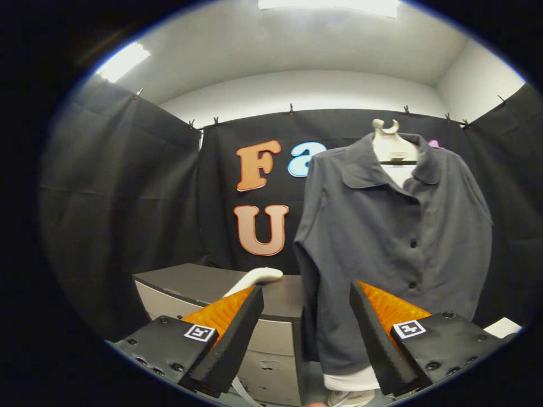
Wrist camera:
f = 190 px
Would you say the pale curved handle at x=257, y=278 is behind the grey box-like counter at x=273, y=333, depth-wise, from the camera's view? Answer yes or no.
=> yes
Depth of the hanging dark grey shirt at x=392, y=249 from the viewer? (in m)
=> 0.277 meters
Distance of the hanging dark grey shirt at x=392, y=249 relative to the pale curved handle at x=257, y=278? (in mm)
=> 346 millimeters
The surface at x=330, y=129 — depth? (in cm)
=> 100.8 centimeters
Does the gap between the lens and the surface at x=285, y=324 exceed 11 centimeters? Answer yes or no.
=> yes
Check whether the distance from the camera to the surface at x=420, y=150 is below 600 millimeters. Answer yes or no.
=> yes
